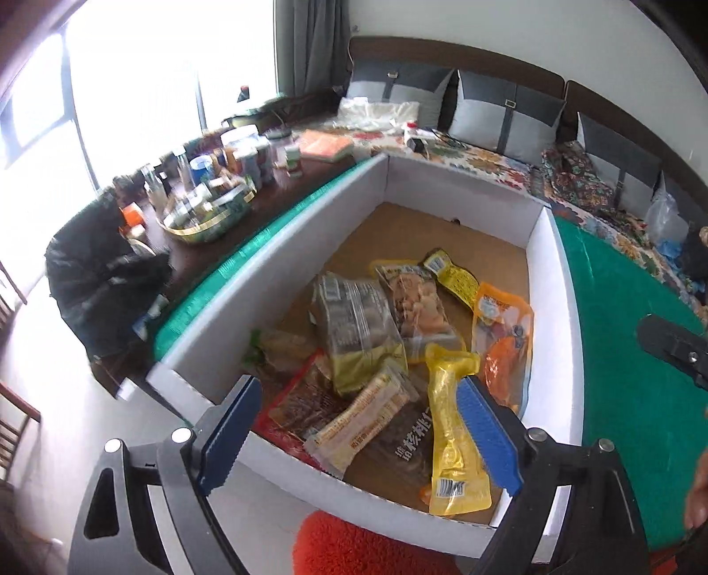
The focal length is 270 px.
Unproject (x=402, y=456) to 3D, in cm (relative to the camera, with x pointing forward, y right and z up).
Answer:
(20.0, 3.8, -12.7)

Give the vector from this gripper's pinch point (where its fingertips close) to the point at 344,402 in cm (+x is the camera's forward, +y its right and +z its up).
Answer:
(10.0, -1.1, -5.2)

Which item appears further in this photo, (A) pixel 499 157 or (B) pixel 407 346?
(A) pixel 499 157

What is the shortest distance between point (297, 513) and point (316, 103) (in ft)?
6.329

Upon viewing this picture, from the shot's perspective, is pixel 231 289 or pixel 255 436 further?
pixel 231 289

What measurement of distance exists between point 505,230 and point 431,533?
17.60 inches

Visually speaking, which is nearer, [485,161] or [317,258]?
[317,258]

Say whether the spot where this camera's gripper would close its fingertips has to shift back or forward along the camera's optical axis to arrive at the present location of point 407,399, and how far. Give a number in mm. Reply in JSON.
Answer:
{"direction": "forward", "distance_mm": 88}

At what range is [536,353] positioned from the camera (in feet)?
0.841

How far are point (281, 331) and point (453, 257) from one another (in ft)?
0.872

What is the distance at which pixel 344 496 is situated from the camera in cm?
12.4

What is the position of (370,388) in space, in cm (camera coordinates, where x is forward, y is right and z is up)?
(21.5, 1.1, -6.9)

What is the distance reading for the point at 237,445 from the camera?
0.261ft

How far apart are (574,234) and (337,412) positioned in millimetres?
662

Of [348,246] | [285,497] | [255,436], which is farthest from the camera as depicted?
[285,497]

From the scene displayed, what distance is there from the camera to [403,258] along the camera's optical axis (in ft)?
1.250

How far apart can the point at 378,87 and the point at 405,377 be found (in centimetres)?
149.7

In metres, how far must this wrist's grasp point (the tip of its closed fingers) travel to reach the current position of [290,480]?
0.077

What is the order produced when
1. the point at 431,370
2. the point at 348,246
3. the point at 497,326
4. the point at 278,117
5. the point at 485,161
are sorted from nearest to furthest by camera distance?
the point at 431,370
the point at 497,326
the point at 348,246
the point at 485,161
the point at 278,117

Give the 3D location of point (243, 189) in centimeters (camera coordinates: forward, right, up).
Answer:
(55.0, -26.0, 26.3)

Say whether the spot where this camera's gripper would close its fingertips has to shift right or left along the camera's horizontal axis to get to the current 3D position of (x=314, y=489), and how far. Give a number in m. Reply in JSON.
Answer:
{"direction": "left", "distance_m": 0.024}

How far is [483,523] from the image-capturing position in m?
0.162

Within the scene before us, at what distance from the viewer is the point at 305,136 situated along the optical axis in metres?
0.889

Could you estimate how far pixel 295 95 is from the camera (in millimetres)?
1224

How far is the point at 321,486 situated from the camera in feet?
0.423

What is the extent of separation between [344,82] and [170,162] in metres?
1.162

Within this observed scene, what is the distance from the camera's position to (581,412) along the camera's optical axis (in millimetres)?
138
